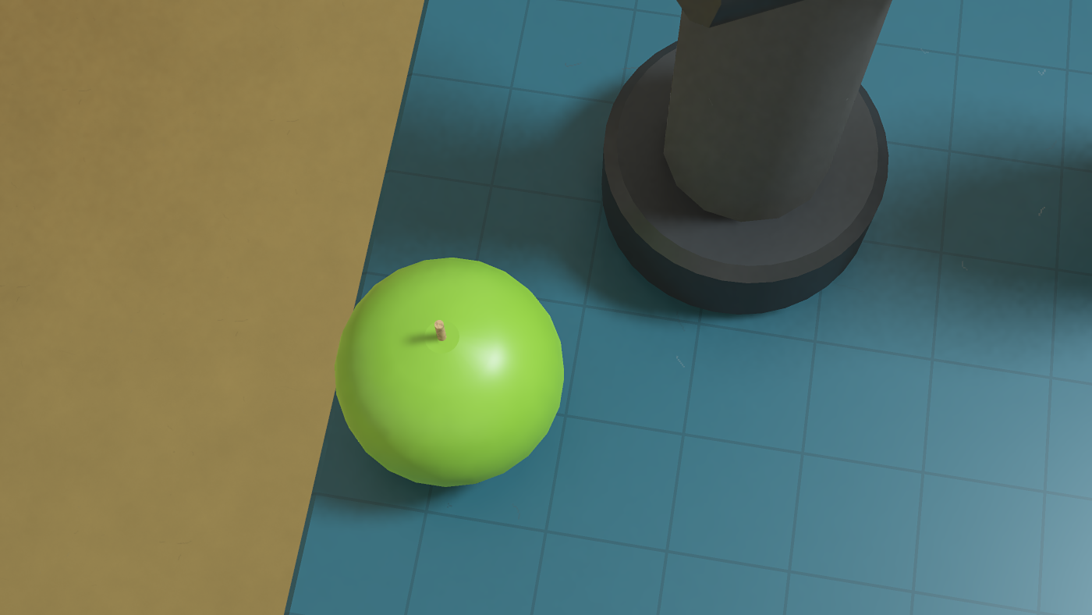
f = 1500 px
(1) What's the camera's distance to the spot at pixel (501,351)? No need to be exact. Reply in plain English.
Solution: From the viewpoint of this photo, the spot at pixel (501,351) is 42 cm away.
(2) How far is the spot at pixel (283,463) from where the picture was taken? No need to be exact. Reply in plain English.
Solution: Looking through the camera, the spot at pixel (283,463) is about 122 cm away.
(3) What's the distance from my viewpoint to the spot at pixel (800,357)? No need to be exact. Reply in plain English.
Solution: The depth of the spot at pixel (800,357) is 48 cm.
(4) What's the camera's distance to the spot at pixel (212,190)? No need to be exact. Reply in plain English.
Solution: The spot at pixel (212,190) lies at roughly 131 cm from the camera.
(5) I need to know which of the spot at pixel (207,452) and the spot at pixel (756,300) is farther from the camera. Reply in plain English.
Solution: Depth comparison of the spot at pixel (207,452) and the spot at pixel (756,300): the farther is the spot at pixel (207,452).
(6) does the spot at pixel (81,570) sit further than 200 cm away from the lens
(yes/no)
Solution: no
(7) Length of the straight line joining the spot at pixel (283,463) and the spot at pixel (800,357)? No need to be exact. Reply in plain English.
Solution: The Euclidean distance from the spot at pixel (283,463) to the spot at pixel (800,357) measures 81 cm.
